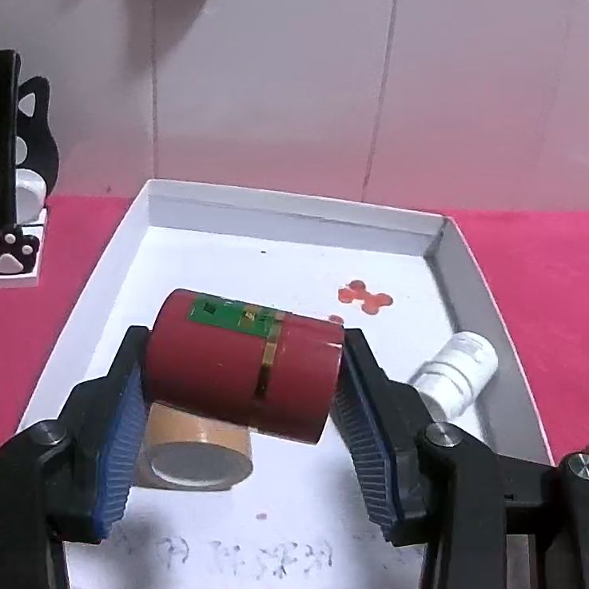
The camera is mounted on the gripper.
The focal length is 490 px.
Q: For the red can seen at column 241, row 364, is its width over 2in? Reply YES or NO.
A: NO
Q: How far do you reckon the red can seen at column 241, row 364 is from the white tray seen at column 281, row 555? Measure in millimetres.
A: Around 154mm, point to point.
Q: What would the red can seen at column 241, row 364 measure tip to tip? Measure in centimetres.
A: Somewhere around 4cm.
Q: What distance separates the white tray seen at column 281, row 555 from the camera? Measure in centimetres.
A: That's 19cm.
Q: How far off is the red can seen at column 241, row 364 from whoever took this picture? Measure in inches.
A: That's 4in.
